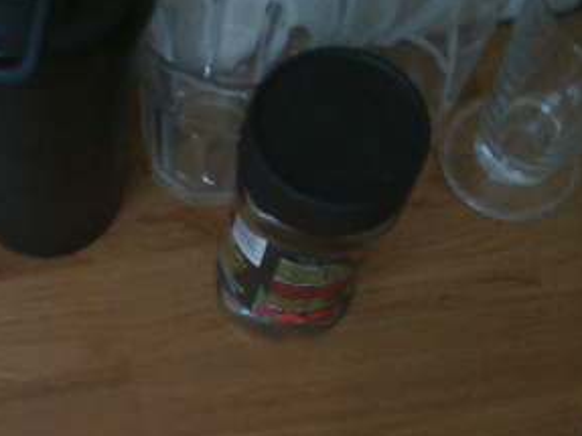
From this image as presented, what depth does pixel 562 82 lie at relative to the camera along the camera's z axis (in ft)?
1.668

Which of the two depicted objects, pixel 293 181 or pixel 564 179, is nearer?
pixel 293 181

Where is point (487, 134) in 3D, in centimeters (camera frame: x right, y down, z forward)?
(8.9, -3.7, 58.2)

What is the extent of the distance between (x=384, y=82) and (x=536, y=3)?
0.089 m

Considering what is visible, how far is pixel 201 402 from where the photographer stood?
0.557 meters

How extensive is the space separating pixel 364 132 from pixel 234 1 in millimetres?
98

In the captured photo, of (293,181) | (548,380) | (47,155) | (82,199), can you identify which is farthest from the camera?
(548,380)

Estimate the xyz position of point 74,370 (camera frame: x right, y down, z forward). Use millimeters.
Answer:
(-99, 69, 553)

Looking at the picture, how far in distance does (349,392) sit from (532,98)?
0.503ft

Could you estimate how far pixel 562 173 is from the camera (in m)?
0.607

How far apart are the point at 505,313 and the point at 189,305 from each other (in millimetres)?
151

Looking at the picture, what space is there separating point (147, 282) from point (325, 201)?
178 mm

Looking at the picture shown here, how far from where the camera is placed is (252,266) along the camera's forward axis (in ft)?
1.615

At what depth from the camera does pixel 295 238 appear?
0.446 m

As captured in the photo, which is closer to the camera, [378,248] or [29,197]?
[29,197]

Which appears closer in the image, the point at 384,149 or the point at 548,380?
the point at 384,149

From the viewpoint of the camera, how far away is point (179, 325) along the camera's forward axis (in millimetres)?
569

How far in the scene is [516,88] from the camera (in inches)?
21.08

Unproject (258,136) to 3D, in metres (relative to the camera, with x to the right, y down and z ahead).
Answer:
(-0.011, -0.028, 0.423)

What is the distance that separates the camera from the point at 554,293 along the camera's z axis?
0.607 meters

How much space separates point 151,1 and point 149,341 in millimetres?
195

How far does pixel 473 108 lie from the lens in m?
0.618

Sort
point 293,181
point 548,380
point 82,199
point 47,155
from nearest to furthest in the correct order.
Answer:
point 293,181
point 47,155
point 82,199
point 548,380
